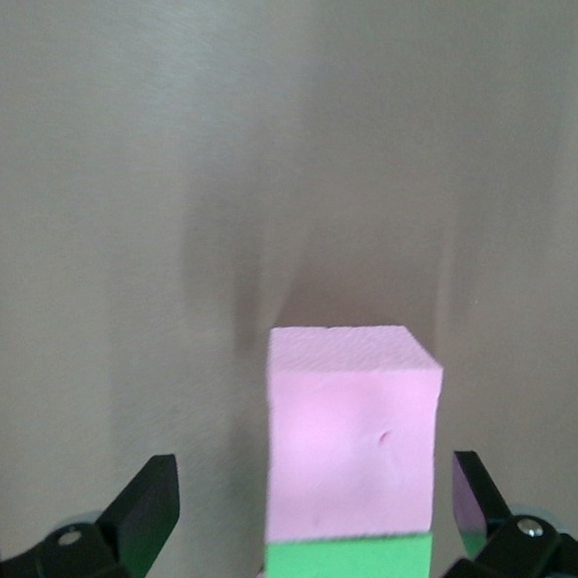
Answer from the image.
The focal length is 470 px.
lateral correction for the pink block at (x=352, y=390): Right 1.3 centimetres.
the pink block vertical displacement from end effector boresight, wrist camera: Up 2.7 centimetres.
